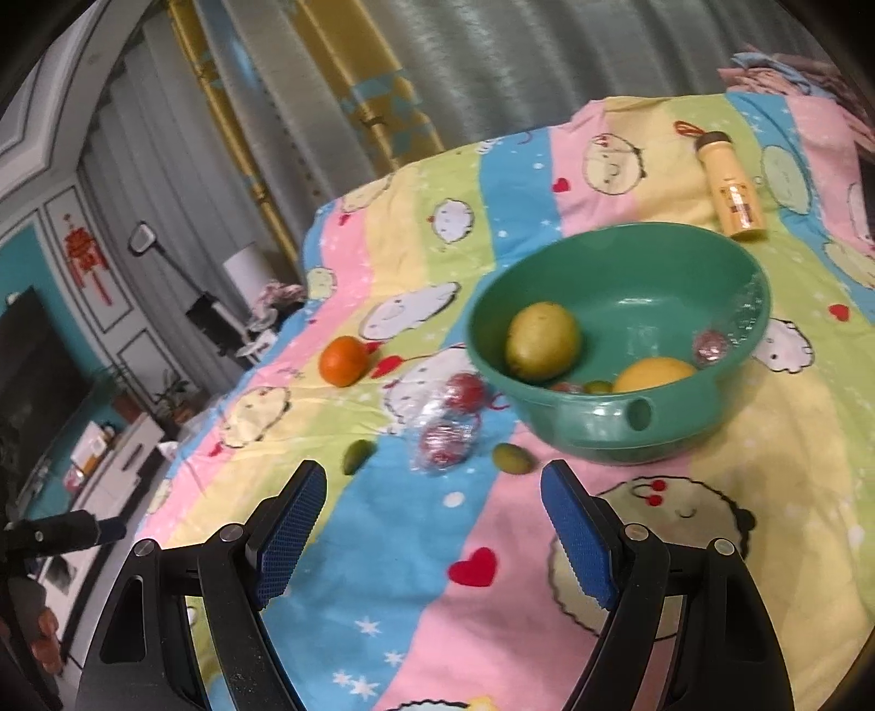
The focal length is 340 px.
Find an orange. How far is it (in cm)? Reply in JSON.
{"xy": [344, 359], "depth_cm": 38.5}
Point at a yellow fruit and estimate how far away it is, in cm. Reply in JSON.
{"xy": [542, 347], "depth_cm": 23.3}
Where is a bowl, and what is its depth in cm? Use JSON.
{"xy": [642, 287], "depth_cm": 25.0}
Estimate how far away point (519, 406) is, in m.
0.174
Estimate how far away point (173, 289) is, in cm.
152.9
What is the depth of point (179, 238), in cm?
127.4
